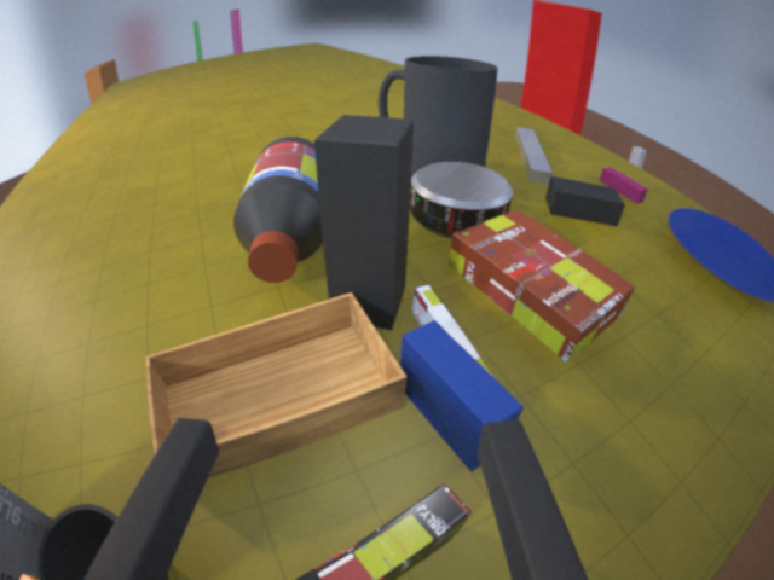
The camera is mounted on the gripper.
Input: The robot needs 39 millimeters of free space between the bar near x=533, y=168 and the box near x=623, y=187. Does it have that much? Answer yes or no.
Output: yes
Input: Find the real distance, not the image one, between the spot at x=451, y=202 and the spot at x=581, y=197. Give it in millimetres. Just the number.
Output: 137
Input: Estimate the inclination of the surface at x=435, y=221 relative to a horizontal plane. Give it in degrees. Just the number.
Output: 90
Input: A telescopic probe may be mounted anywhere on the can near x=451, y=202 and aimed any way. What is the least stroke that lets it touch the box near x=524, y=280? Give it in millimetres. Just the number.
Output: 7
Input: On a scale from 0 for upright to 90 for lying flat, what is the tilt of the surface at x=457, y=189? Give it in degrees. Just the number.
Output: 90
